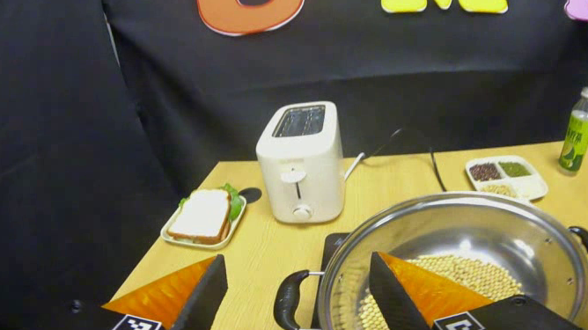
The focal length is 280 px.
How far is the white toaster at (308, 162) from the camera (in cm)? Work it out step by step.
Real span ≈ 11.9 cm
Endpoints: (261, 169), (341, 158)
Span in the image = √((341 - 261)² + (169 - 158)²) = 81 px
Depth = focal length × real span / span in the image = 280 × 11.9 / 81 = 41.1 cm
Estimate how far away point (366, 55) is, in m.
0.613
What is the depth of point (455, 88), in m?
0.610
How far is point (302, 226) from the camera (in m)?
0.442
